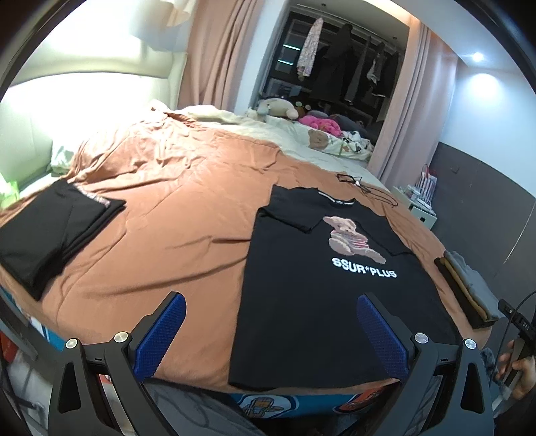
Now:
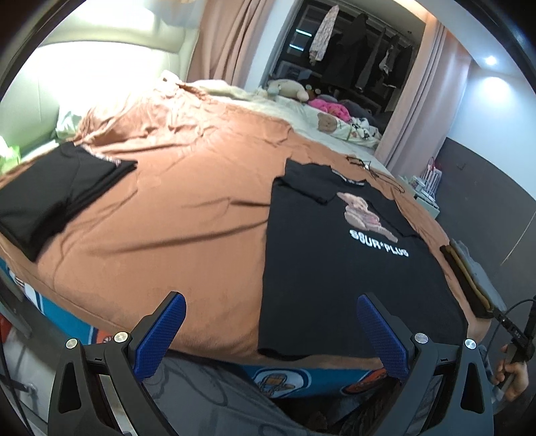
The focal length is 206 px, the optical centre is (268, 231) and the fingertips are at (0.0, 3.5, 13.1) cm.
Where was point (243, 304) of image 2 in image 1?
[218, 342]
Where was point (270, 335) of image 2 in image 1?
[243, 370]
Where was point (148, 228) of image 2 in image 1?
[136, 271]
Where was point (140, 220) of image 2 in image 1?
[129, 263]
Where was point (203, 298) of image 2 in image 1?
[183, 336]
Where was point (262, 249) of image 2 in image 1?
[239, 288]
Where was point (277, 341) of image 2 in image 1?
[250, 375]
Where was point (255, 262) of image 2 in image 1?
[231, 300]
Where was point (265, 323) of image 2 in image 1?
[238, 359]
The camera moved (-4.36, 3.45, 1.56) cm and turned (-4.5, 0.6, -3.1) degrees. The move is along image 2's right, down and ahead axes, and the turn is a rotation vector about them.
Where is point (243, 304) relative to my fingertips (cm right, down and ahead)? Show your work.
In image 1: (218, 342)
Lens distortion: too large to triangulate
Depth ≈ 22.7 cm
Right of the camera ≈ -2.9 cm
Down from the camera ≈ 8.4 cm
Offset = (right, down, depth) - fingertips = (-2.9, 8.4, 22.7) - (0.0, 3.5, 13.1) = (-2.9, 4.9, 9.6) cm
Would the fingertips close on that exact spot? no
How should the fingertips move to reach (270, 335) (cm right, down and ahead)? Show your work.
In image 1: (243, 370)
Lens distortion: too large to triangulate
Depth ≈ 19.1 cm
Right of the camera ≈ 0.2 cm
Down from the camera ≈ 10.5 cm
Offset = (right, down, depth) - fingertips = (0.2, 10.5, 19.1) - (0.0, 3.5, 13.1) = (0.2, 7.0, 6.0) cm
Would the fingertips close on that exact spot? no
